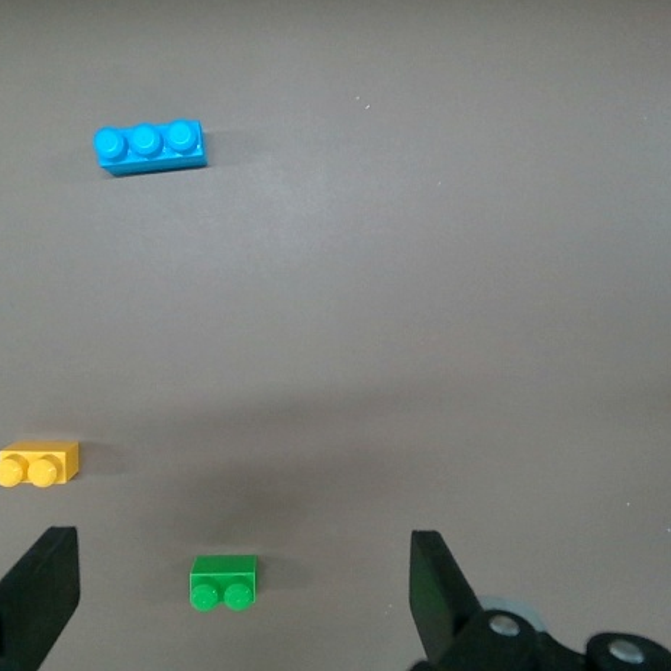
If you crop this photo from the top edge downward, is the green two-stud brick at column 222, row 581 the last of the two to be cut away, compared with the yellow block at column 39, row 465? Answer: yes
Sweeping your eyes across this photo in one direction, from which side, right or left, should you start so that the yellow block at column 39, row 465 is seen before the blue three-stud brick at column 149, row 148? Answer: left
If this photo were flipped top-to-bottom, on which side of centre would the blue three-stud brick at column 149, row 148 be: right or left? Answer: left
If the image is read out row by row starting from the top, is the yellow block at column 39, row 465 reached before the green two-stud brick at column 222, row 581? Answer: yes
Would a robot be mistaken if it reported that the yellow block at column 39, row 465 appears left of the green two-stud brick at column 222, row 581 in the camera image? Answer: no
